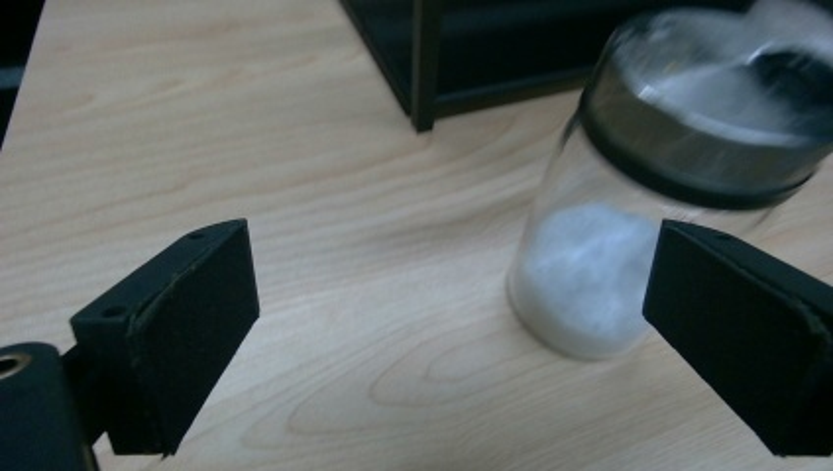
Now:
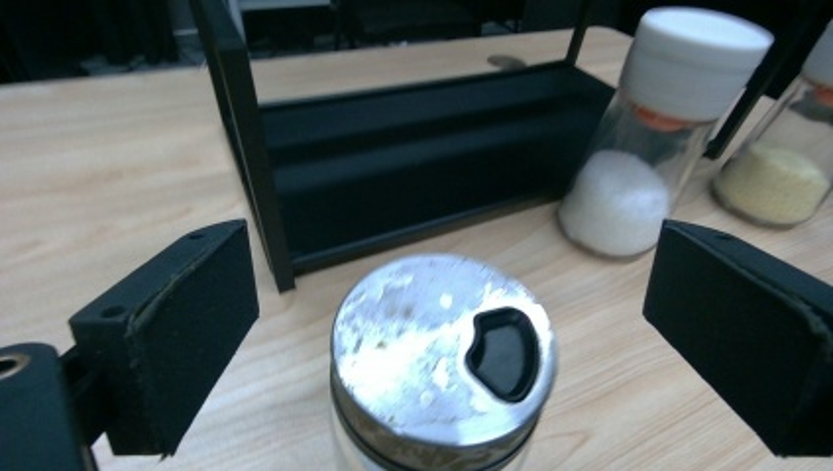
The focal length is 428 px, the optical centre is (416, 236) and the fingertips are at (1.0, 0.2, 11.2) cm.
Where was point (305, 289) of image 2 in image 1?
[443, 131]
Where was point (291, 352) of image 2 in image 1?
[438, 183]
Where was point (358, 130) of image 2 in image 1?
out of view
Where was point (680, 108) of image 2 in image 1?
out of view
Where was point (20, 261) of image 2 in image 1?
[167, 97]
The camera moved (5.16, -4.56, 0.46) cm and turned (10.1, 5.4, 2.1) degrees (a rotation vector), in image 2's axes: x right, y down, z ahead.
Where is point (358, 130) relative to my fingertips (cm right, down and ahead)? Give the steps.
Match in image 1: out of view, so can't triangulate
Depth by eye: about 34.5 cm
Right of the camera = (x - centre x) * depth / focal length = (358 - 416) * 34.5 / 428 = -4.7 cm
Down from the camera = (y - centre y) * depth / focal length = (130 - 236) * 34.5 / 428 = -8.5 cm
Offset = (right, down, depth) - fingertips = (-4.7, -8.5, 34.5) - (1.0, 0.2, 11.2) = (-5.7, -8.7, 23.3) cm
Would the fingertips close on that exact spot? no
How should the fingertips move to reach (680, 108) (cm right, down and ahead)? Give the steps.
Match in image 1: out of view, so can't triangulate
Depth by eye: about 22.7 cm
Right of the camera = (x - centre x) * depth / focal length = (680 - 416) * 22.7 / 428 = 14.0 cm
Down from the camera = (y - centre y) * depth / focal length = (108 - 236) * 22.7 / 428 = -6.8 cm
Offset = (right, down, depth) - fingertips = (14.0, -6.8, 22.7) - (1.0, 0.2, 11.2) = (13.0, -7.0, 11.5) cm
Would the fingertips close on that exact spot? no
